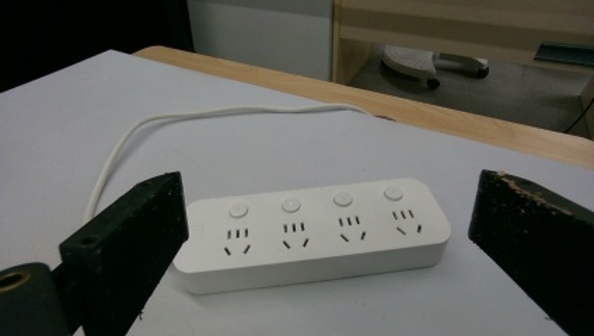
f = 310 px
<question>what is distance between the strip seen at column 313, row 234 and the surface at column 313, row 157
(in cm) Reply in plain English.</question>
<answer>The actual distance between the strip seen at column 313, row 234 and the surface at column 313, row 157 is close to 13.2 cm.</answer>
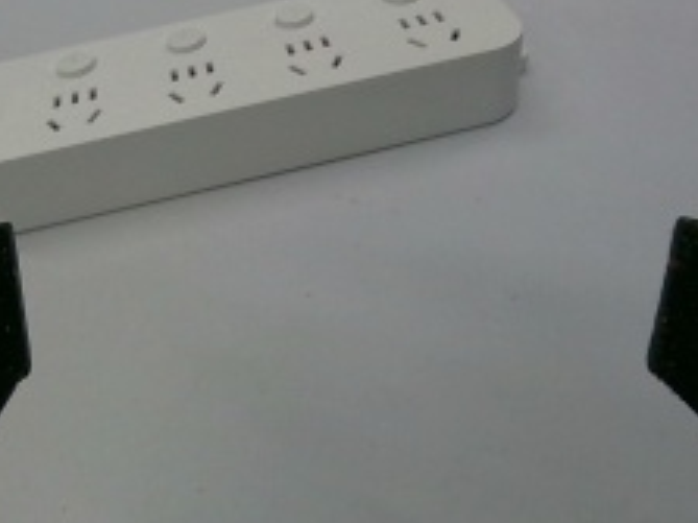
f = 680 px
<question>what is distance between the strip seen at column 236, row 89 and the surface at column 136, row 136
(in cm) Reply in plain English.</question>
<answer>The actual distance between the strip seen at column 236, row 89 and the surface at column 136, row 136 is close to 3.7 cm.</answer>
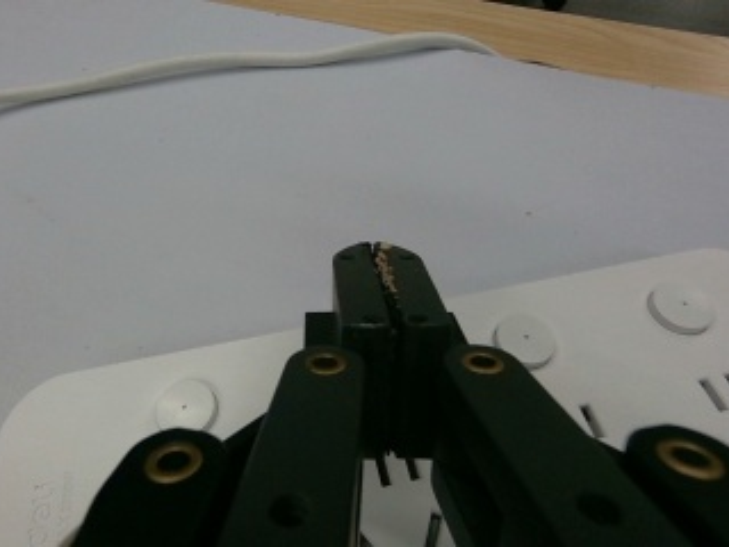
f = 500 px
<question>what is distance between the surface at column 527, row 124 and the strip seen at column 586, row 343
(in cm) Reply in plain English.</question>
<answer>The actual distance between the surface at column 527, row 124 and the strip seen at column 586, row 343 is close to 13.6 cm.</answer>
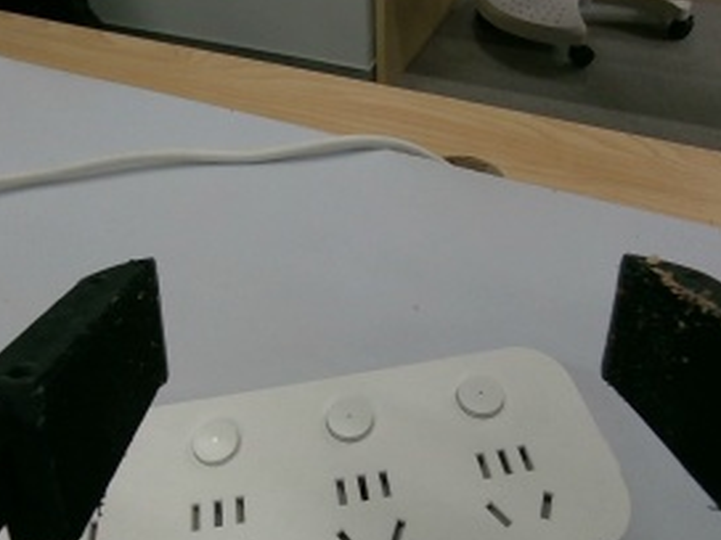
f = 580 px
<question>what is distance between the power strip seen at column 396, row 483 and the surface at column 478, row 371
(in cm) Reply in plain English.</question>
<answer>The actual distance between the power strip seen at column 396, row 483 and the surface at column 478, row 371 is close to 4.8 cm.</answer>
